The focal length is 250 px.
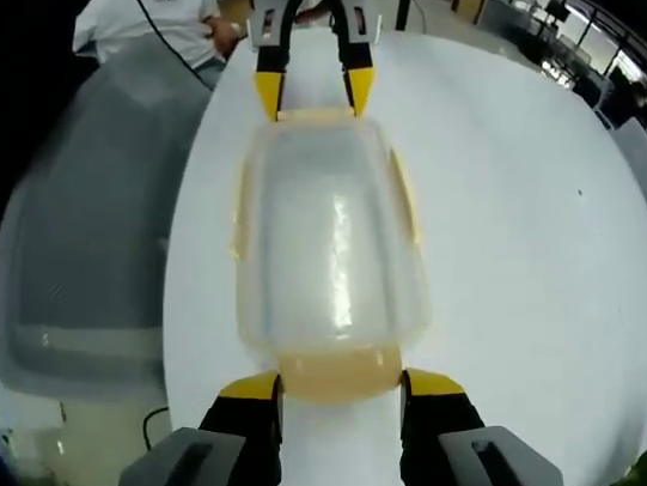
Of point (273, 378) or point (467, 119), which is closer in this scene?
point (273, 378)

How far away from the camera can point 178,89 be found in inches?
11.28

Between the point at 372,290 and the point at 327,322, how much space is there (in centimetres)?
4.0

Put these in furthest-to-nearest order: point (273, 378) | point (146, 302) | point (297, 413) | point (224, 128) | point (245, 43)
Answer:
1. point (245, 43)
2. point (224, 128)
3. point (146, 302)
4. point (297, 413)
5. point (273, 378)

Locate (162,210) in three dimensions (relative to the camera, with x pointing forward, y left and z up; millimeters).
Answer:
(265, 199, 42)

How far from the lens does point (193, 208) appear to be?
241mm

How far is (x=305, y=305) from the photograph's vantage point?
174 millimetres

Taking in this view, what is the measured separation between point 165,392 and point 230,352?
0.297 feet

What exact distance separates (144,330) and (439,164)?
0.37m

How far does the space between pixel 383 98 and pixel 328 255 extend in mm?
253

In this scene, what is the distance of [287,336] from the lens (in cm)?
16.8

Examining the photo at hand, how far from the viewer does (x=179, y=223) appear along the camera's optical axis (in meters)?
0.24

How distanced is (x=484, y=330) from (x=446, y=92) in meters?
0.36

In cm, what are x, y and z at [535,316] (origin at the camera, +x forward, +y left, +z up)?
(18.6, -21.8, -7.5)

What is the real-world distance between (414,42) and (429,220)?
1.578 ft

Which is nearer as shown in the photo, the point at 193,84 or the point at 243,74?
the point at 193,84

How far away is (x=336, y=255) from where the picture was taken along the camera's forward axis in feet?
0.62

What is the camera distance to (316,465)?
148mm

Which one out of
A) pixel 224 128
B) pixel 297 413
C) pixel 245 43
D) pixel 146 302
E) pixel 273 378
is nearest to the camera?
pixel 273 378

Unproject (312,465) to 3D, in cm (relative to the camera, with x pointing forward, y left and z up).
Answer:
(14.8, 1.2, -18.0)

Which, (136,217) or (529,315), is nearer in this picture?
(529,315)

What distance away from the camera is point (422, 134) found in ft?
0.91

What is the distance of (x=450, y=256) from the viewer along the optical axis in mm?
215
